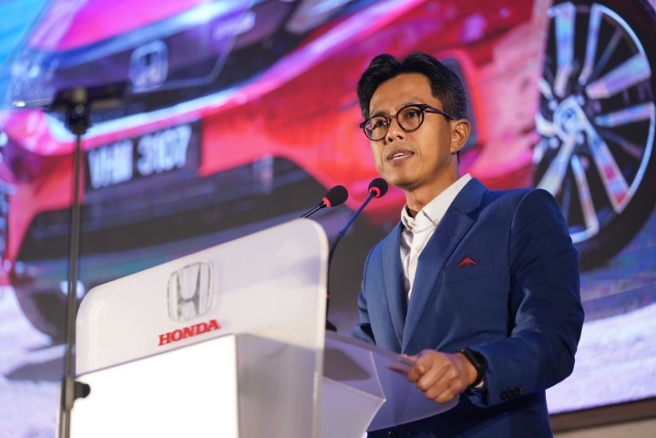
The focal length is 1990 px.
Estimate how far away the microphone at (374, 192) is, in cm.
320.0
